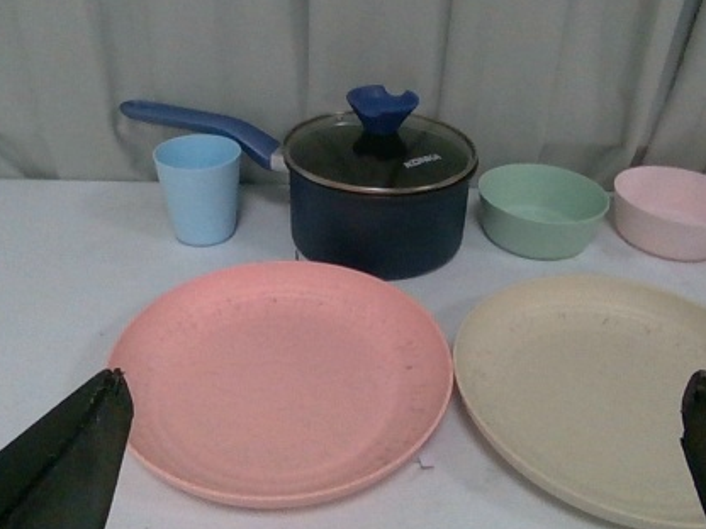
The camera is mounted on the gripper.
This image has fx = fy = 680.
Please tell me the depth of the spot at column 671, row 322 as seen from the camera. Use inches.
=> About 20.2 inches from the camera.
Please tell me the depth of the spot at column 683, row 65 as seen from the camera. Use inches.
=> About 25.3 inches from the camera.
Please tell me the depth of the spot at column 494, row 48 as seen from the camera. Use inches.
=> About 23.9 inches from the camera.
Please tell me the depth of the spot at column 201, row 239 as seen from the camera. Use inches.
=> About 23.9 inches from the camera.
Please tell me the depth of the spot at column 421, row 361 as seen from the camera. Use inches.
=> About 18.3 inches from the camera.
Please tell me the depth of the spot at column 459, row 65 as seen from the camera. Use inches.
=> About 24.3 inches from the camera.
